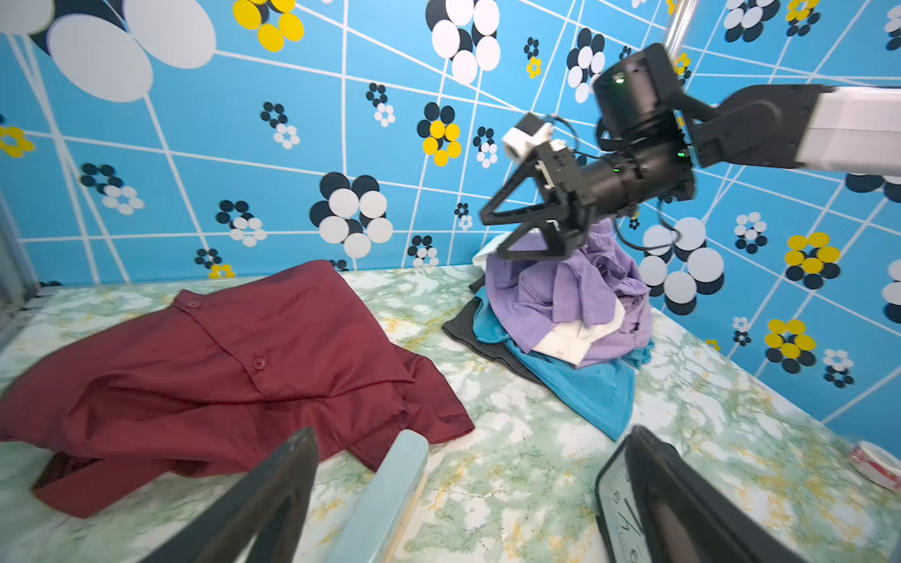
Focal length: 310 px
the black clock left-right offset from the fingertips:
4.9 cm to the right
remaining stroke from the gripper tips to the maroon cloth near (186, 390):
14.6 cm
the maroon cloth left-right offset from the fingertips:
25.1 cm to the left
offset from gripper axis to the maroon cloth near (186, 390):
25.1 cm to the left, 13.4 cm down
